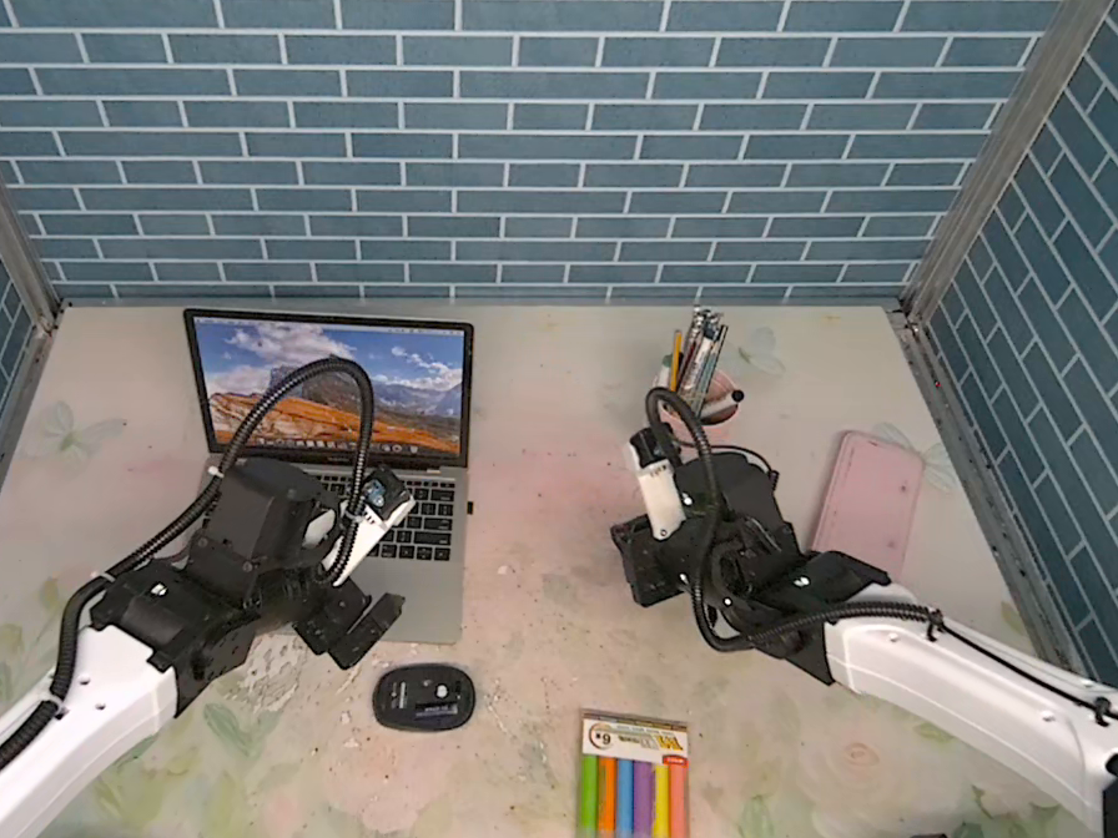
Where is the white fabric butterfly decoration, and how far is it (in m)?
(63, 435), 1.099 m
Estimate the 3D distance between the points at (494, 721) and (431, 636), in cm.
10.3
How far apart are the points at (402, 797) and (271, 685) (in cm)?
16.9
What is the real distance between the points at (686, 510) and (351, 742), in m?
0.409
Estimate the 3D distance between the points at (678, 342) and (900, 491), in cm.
31.3
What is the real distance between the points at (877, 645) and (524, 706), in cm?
40.5
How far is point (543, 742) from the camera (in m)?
0.872
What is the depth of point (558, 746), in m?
0.870
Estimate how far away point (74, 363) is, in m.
1.188
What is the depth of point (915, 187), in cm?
114.2
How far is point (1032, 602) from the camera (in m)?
1.018
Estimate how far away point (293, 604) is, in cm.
66.7
